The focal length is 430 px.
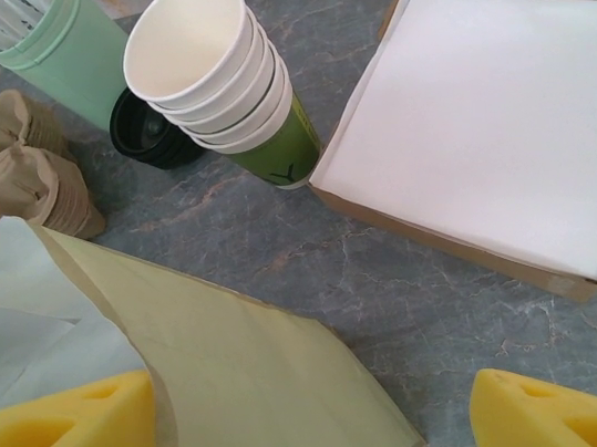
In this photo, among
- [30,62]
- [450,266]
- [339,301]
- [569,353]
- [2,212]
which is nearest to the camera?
[569,353]

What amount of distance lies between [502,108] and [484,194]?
0.220 feet

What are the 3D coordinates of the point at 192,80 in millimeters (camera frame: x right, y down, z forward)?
(-71, -96, 293)

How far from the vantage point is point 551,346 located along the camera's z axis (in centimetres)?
28.4

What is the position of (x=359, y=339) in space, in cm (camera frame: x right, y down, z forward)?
(4.8, 9.1, 33.7)

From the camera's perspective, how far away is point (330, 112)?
1.375 feet

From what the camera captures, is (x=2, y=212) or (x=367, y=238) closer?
(x=367, y=238)

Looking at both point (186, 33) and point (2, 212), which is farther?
point (2, 212)

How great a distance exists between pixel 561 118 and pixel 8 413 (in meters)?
0.328

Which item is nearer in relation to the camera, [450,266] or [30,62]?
[450,266]

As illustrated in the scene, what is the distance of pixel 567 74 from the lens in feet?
0.964

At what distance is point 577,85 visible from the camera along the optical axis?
0.289m

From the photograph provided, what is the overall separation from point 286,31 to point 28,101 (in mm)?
297

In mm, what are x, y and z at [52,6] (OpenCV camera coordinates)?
(-213, -189, 382)

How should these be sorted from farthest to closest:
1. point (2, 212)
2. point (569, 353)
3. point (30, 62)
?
1. point (2, 212)
2. point (30, 62)
3. point (569, 353)

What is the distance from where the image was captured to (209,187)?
1.472 feet

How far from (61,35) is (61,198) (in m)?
0.147

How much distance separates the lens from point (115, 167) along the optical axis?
0.516 metres

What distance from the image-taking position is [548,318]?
0.290 metres

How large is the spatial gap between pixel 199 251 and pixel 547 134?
31.3 centimetres

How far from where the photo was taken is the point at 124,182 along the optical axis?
50.2 cm

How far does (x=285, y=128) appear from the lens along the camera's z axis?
32.2 cm

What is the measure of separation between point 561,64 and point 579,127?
52 millimetres
